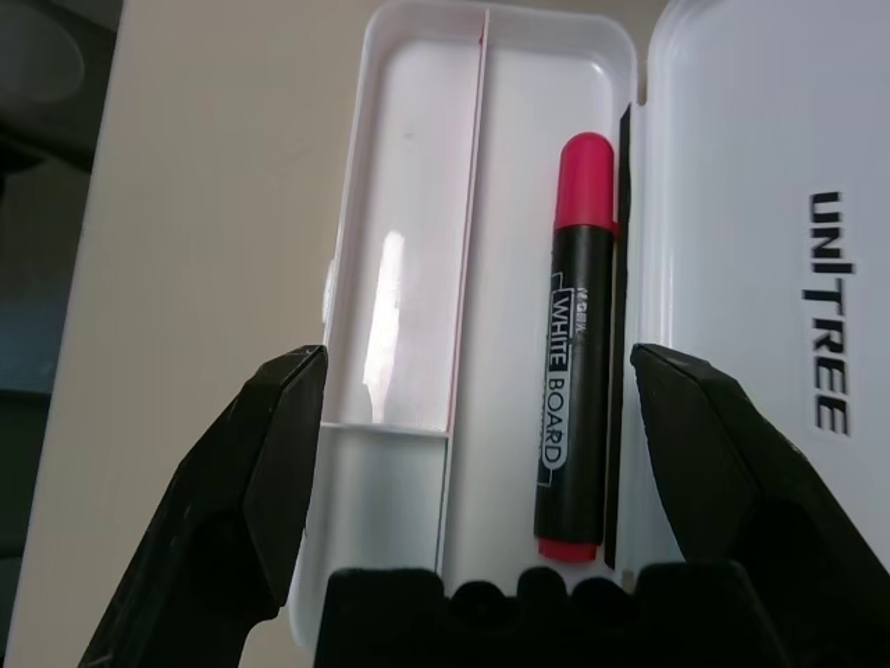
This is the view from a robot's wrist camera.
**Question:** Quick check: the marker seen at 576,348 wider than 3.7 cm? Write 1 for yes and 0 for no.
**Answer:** 0

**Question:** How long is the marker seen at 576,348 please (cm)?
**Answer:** 12.2 cm

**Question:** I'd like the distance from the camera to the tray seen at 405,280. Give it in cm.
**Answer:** 16.4 cm

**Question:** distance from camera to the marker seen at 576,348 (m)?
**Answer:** 0.150 m

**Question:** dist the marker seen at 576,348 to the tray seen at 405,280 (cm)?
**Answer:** 5.3 cm

